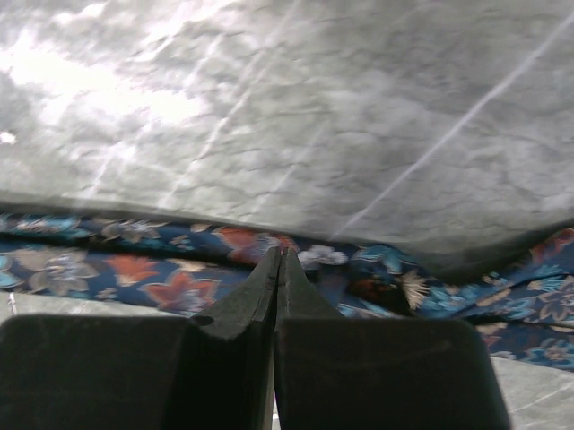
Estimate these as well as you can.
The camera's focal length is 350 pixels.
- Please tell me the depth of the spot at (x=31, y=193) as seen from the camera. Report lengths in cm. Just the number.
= 15.6
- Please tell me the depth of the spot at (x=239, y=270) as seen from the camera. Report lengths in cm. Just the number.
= 17.1
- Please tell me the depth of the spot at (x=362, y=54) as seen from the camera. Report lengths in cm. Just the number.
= 12.9
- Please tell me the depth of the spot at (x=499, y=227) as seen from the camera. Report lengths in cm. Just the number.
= 17.4
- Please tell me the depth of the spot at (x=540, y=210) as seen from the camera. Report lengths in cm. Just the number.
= 17.0
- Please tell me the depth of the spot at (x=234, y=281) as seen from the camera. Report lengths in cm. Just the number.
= 17.1
